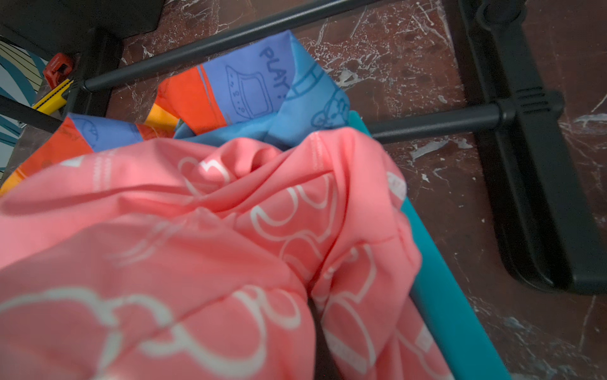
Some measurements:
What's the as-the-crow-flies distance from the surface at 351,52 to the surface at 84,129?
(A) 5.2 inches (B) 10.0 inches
(B) 10.0 inches
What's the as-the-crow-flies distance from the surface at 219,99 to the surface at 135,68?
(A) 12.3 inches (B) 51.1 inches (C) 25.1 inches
(A) 12.3 inches
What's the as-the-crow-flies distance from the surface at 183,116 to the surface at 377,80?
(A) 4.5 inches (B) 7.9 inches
(B) 7.9 inches
